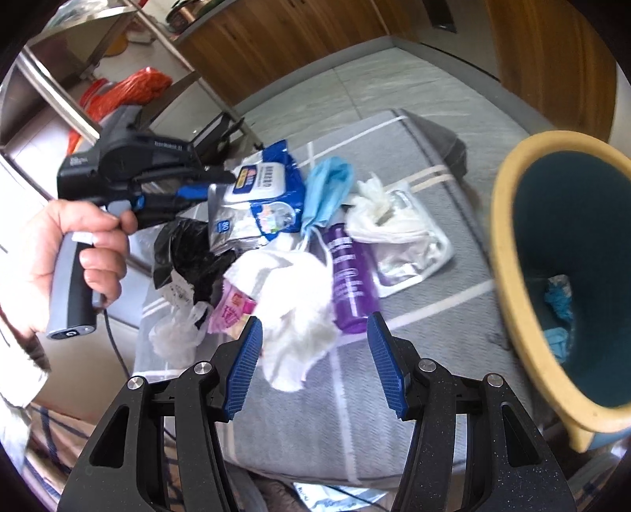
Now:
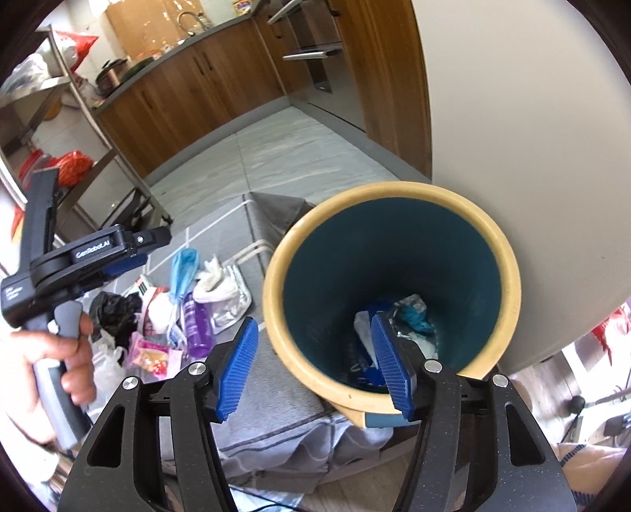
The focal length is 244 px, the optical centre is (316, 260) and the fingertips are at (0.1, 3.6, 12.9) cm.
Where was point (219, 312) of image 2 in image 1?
[389, 262]
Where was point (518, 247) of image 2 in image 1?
out of view
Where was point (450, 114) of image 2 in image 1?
out of view
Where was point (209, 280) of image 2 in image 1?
[376, 207]
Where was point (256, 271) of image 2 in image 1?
[445, 206]
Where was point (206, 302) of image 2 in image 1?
[372, 241]
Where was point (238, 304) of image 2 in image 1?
[427, 253]
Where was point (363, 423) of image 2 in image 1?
[587, 444]
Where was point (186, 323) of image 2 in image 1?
[336, 275]
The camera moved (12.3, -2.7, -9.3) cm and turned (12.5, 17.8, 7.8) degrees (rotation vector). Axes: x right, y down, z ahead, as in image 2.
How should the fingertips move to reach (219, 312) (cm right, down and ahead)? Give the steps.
Same point in image 1: (389, 262)
Lens distortion: too large to triangulate
Estimated depth ≈ 28.2 cm
Right of the camera ≈ -12.2 cm
Down from the camera ≈ 6.5 cm
Offset = (right, down, depth) - fingertips = (-12.2, 6.5, 28.2) - (0.1, 3.6, 12.9) = (-12.3, 2.9, 15.3) cm
Would the fingertips close on that exact spot? no
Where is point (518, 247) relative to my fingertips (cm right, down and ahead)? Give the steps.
Same point in image 1: out of view, so can't triangulate
Estimated depth ≈ 20.5 cm
Right of the camera ≈ 22.9 cm
Down from the camera ≈ -1.5 cm
Offset = (right, down, depth) - fingertips = (22.9, -1.5, 20.5) - (0.1, 3.6, 12.9) = (22.8, -5.1, 7.6) cm
Would the fingertips close on that exact spot? no
